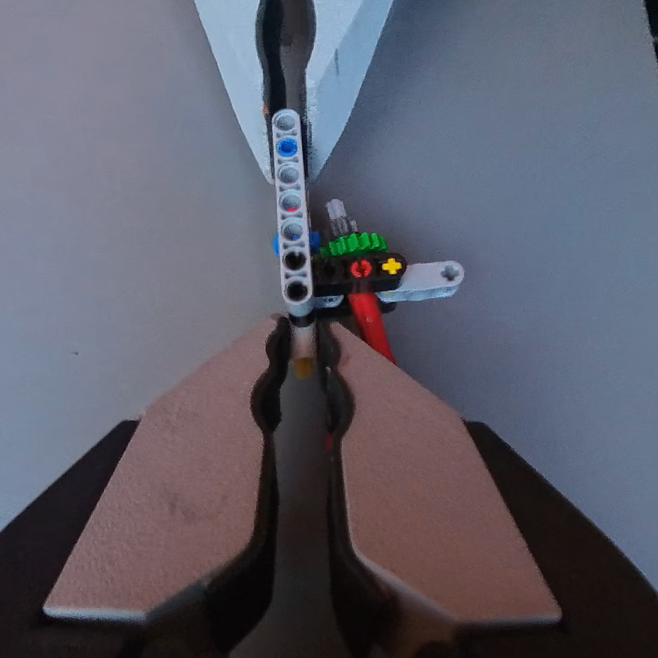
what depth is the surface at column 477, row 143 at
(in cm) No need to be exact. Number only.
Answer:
22
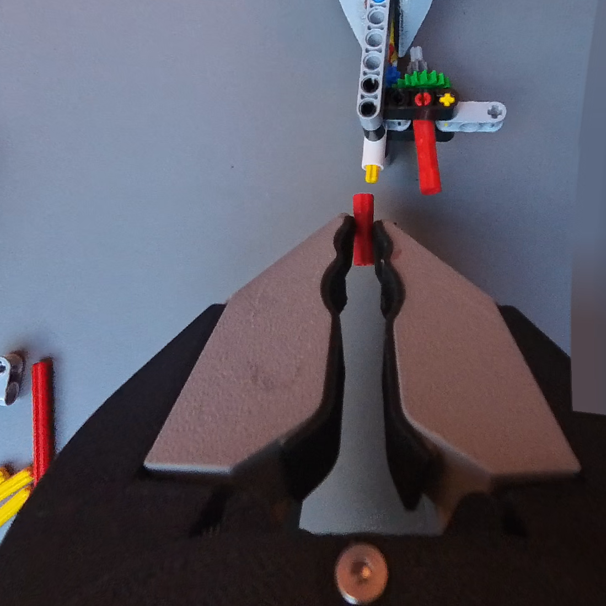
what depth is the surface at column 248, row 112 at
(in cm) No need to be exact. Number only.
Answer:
17
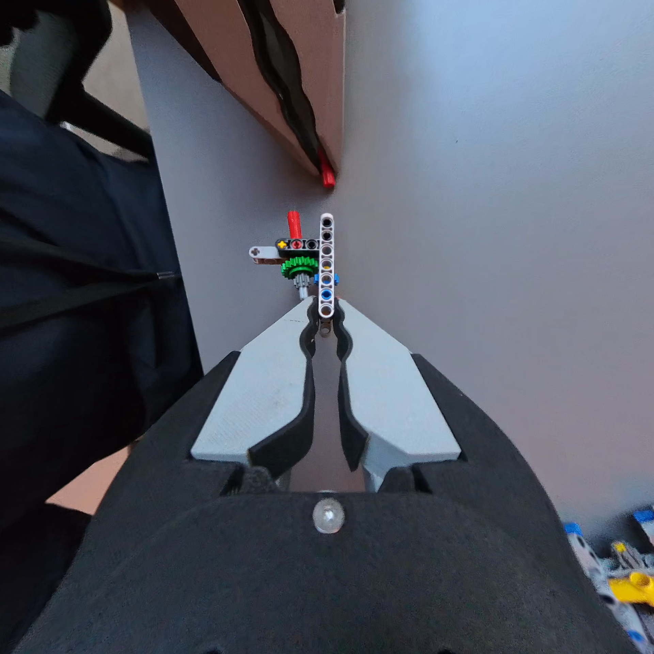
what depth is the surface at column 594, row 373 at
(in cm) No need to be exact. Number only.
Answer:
13
